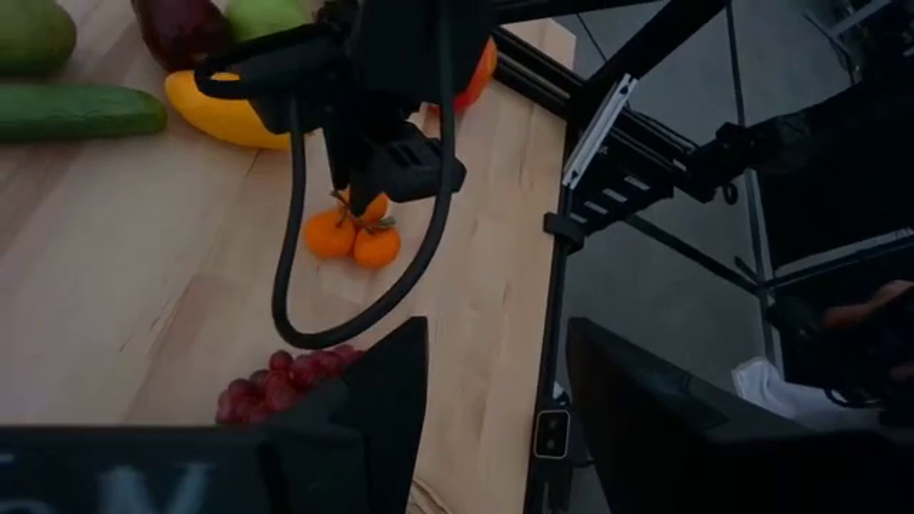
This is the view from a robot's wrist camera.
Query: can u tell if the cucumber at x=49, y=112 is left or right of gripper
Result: Left
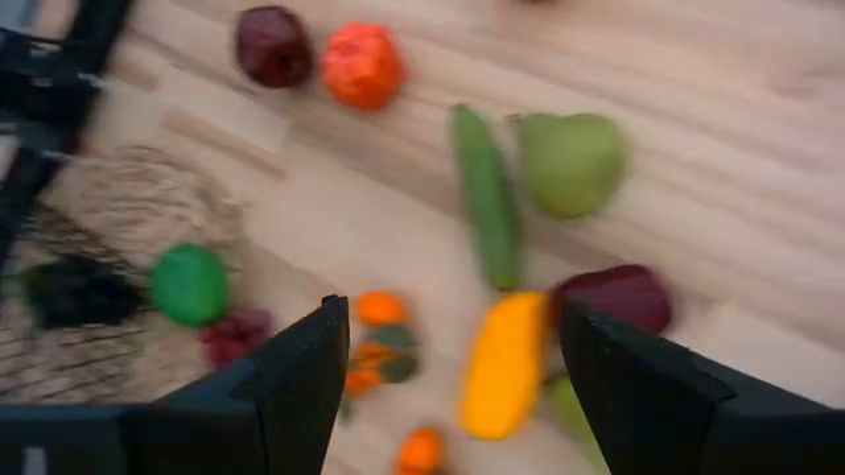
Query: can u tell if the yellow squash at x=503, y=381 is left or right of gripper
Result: Right
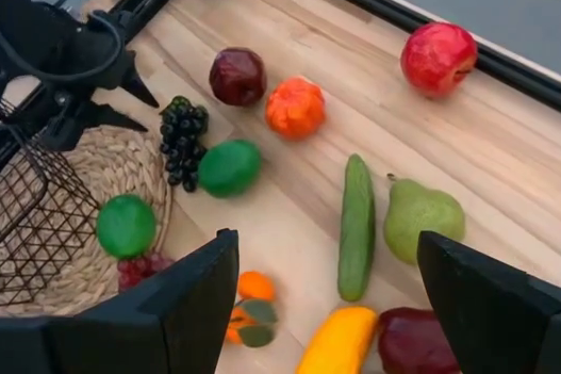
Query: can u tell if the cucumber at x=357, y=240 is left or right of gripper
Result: Right
